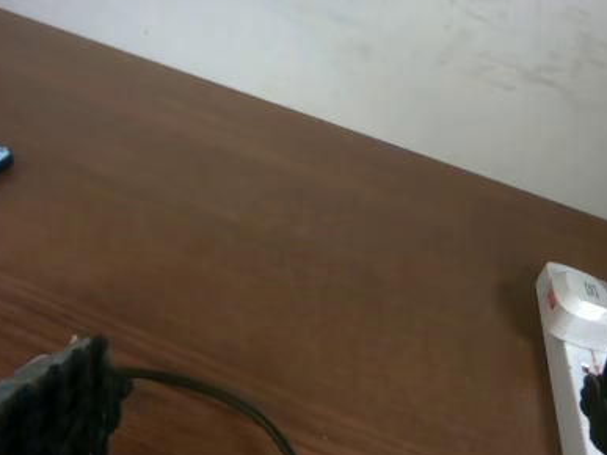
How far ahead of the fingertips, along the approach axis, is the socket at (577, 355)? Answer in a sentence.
The approach-axis offset between the TCP and the socket at (577, 355) is 0.196m.
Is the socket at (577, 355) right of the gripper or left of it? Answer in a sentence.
To bring the tool in line with the socket at (577, 355), nudge it right.
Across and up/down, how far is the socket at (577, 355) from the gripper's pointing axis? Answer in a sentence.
To center the socket at (577, 355) on the tool axis, the gripper moves 0.148m to the right and 0.183m down.
